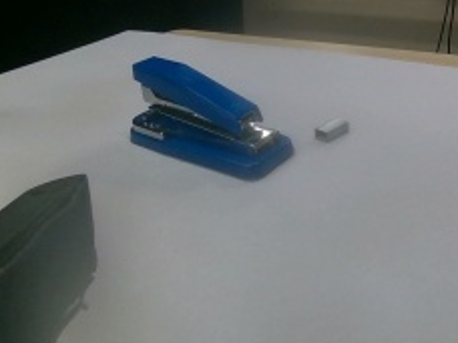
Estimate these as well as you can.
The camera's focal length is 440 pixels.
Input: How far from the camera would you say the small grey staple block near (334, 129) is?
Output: 31.7 centimeters
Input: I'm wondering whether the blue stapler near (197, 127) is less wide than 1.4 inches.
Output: no
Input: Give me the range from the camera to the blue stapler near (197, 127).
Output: 31.1 centimeters
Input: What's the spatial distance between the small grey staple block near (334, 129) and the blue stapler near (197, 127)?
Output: 9.8 centimeters
